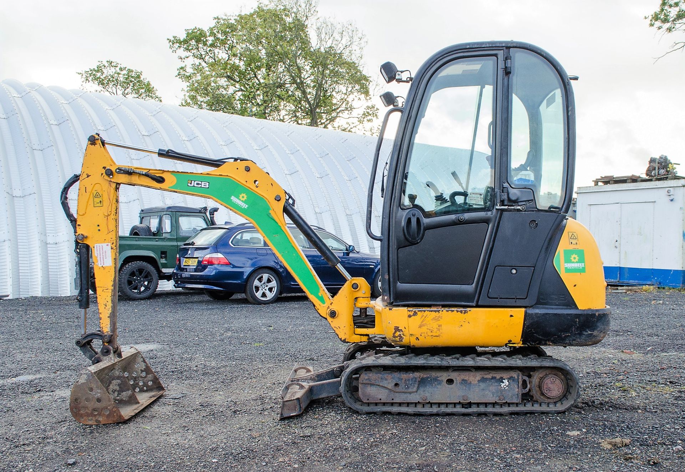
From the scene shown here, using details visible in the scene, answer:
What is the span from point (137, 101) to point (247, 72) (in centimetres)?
2015

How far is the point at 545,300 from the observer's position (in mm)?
4027

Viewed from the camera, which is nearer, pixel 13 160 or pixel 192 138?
pixel 13 160

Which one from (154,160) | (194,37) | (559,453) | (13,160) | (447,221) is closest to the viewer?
(559,453)

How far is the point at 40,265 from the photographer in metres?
12.4

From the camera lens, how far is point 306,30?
38.4m

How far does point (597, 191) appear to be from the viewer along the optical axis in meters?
14.5

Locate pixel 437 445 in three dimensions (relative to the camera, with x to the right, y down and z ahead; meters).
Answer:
(0.62, 1.37, 3.51)

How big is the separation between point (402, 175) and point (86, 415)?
2.93 meters

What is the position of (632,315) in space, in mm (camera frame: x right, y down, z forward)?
(5028, 1375, 9305)

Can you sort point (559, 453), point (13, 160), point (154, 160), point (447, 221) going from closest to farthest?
1. point (559, 453)
2. point (447, 221)
3. point (13, 160)
4. point (154, 160)

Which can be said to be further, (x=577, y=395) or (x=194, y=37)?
(x=194, y=37)

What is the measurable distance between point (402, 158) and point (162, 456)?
8.59 ft

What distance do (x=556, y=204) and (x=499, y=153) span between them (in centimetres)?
58

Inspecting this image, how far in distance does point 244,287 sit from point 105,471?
7.77 metres

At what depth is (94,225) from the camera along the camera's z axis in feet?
14.1

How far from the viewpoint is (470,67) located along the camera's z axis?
4016mm

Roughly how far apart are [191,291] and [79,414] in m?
9.91

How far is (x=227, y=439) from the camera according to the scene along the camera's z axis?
3670mm

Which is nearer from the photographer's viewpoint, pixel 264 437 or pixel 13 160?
pixel 264 437

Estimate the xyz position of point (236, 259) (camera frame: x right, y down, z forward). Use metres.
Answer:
(-2.15, 0.48, 10.87)

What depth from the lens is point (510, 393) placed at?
401 centimetres

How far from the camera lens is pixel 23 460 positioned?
11.0 feet
